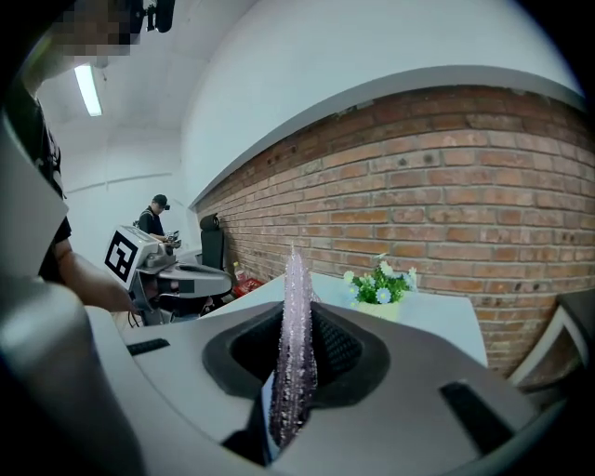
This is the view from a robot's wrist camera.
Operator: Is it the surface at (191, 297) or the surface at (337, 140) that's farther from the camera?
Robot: surface at (337, 140)
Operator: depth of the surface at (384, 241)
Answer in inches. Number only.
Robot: 18.1
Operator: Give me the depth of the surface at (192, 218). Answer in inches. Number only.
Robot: 89.1
